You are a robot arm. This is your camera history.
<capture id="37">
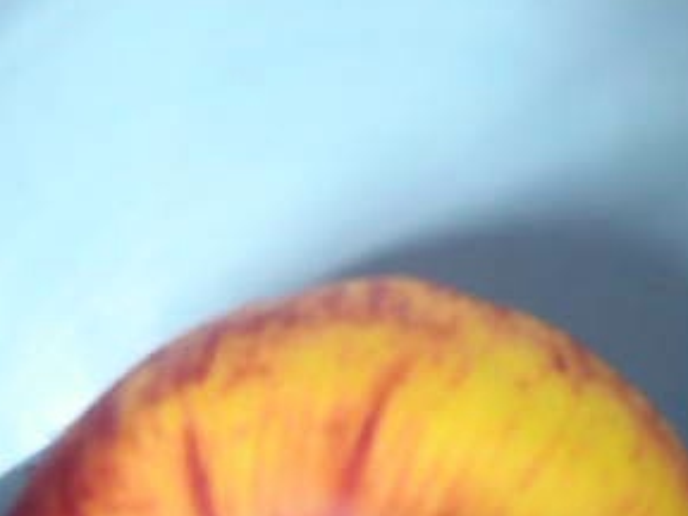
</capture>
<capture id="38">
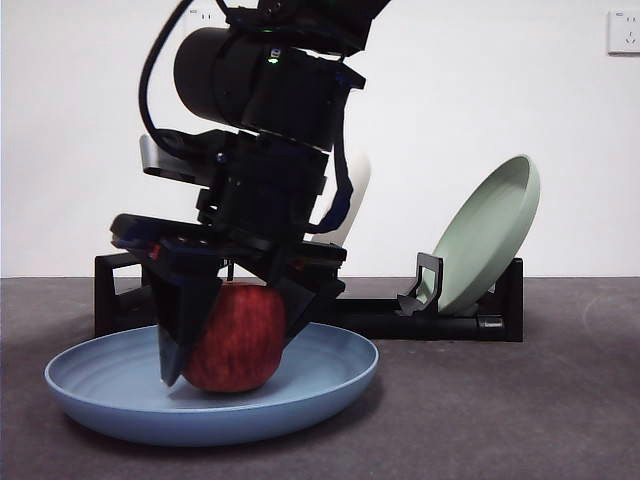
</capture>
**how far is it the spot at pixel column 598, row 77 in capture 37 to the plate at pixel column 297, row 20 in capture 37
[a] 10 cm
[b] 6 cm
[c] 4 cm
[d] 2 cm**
[c]

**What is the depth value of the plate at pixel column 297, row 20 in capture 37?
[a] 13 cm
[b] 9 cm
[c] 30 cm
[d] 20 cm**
[a]

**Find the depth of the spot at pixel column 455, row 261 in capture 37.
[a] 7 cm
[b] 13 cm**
[b]

